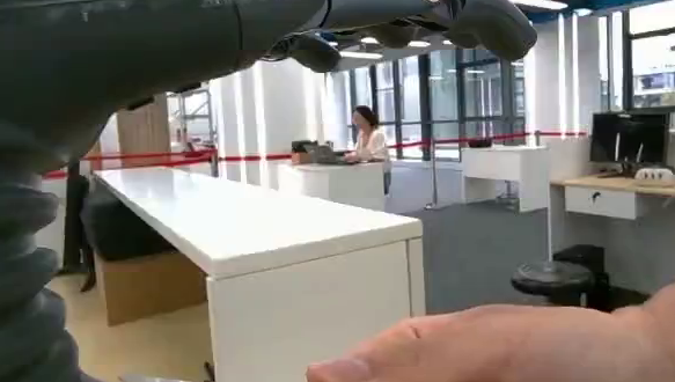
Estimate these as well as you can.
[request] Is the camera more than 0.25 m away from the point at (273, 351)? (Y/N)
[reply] Y
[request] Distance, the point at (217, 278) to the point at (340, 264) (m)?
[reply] Around 0.105 m
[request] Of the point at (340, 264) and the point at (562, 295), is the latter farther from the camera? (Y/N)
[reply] Y
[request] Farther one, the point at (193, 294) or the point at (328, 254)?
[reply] The point at (193, 294)
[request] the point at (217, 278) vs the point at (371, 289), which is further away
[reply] The point at (371, 289)
